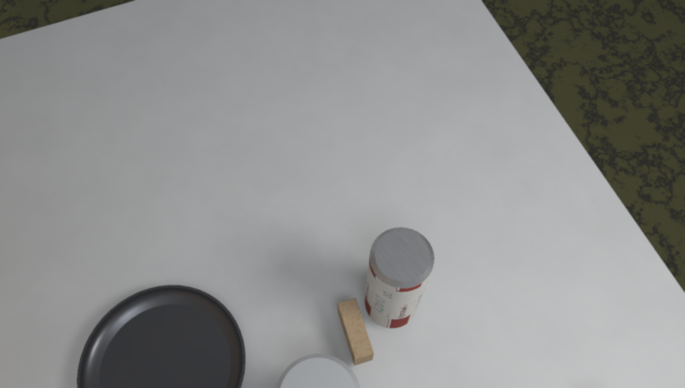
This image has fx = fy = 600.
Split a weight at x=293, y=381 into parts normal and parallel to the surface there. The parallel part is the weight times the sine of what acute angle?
Approx. 0°.
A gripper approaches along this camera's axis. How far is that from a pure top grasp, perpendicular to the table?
Approx. 27°.
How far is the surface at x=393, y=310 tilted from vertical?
Approx. 0°.
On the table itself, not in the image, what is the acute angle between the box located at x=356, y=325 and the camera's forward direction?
Approx. 17°.
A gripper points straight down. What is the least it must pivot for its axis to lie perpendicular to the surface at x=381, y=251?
Approx. 0°.
